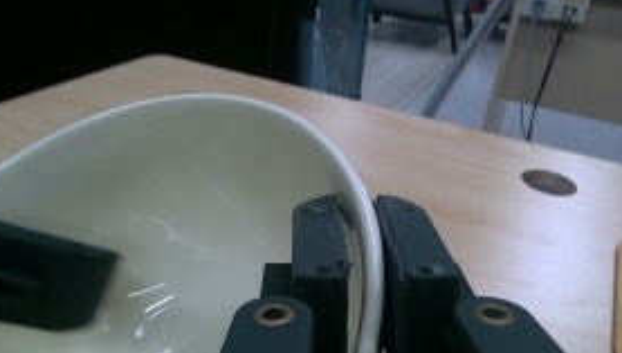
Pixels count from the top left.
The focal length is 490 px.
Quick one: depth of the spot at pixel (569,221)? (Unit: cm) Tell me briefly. Somewhere near 39.3 centimetres.
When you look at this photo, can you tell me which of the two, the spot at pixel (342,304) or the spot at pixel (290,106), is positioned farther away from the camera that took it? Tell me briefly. Probably the spot at pixel (290,106).
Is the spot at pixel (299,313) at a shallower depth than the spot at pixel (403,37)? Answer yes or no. yes
